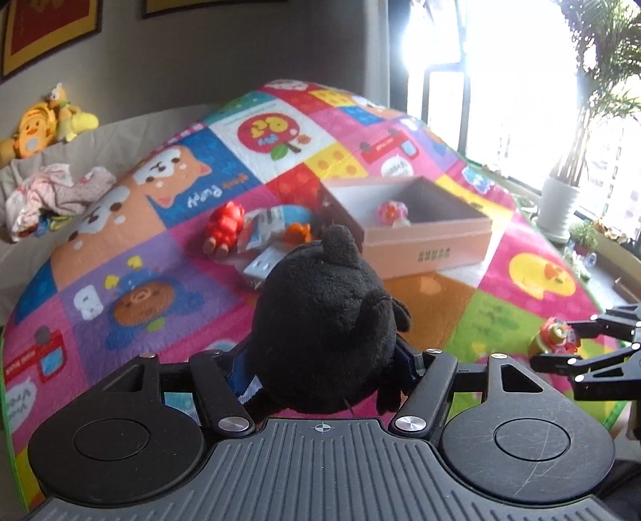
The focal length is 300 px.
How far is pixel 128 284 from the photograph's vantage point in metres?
0.339

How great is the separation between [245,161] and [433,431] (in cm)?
55.3

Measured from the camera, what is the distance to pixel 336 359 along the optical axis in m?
0.104

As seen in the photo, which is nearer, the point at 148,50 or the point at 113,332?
the point at 113,332

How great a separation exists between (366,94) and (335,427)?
952 millimetres

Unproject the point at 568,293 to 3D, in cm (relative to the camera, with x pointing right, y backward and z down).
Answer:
(35.3, -31.9, 4.1)

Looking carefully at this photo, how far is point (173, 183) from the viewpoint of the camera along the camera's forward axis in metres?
0.453

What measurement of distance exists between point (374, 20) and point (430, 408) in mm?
1014

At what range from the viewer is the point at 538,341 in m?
0.226

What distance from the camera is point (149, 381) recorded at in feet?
0.241

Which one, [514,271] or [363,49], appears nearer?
[514,271]

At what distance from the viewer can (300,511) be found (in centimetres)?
3.7

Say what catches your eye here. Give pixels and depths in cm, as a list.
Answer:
- black plush toy (325, 321): 10.3 cm
- orange toy (299, 233): 37.0 cm
- small pink toy (393, 211): 45.5 cm

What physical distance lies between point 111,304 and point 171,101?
3.740 ft

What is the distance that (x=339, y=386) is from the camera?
10.6cm

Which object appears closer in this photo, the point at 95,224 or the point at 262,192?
the point at 95,224

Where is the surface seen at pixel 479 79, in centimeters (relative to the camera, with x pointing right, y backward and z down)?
(155.1, -222.3, -181.1)

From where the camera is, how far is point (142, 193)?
422 millimetres
